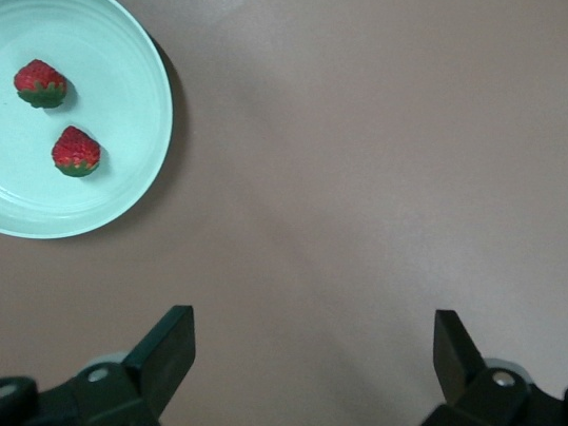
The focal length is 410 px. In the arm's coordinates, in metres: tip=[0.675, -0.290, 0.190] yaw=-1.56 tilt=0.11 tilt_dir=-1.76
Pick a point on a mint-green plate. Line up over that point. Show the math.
Mint-green plate: pixel (133, 56)
Where the gripper would land: (306, 226)
Offset right in the picture ≈ -0.131 m
Offset up in the picture ≈ 0.142 m
Picture right, in the arm's axes = (cos(yaw), sin(yaw)) = (cos(-1.56), sin(-1.56)) = (0.011, -1.000)
Picture up, in the arm's axes = (-sin(yaw), cos(yaw)) = (1.000, 0.011)
Move = offset right × picture right + offset up × picture up = -0.131 × (0.011, -1.000) + 0.142 × (1.000, 0.011) = (0.141, 0.133) m
New position = tip + move = (0.675, -0.290) + (0.141, 0.133) = (0.816, -0.157) m
Length of the move = √(0.141² + 0.133²) = 0.194 m
Lined up before moving (within 0.02 m)? 0.194 ≥ 0.02, so no
